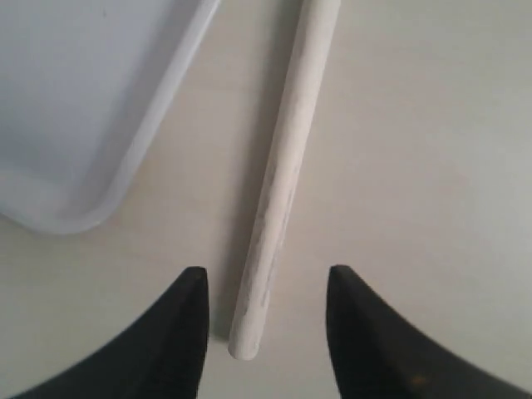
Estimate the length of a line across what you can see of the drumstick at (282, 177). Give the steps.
Real size ≈ 1.4 cm
Edges: (265, 174), (297, 181)
Apparent size = sqrt((297 - 265)^2 + (181 - 174)^2) = 33 px
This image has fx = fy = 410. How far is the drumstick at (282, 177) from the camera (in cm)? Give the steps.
Distance = focal length * real size / apparent size = 410 * 1.4 / 33 = 17.4 cm
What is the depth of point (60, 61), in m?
0.167
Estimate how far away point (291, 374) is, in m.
0.195
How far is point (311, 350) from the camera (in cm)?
19.2
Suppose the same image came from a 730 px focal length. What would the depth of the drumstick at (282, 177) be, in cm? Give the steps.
Distance = focal length * real size / apparent size = 730 * 1.4 / 33 = 31.0 cm
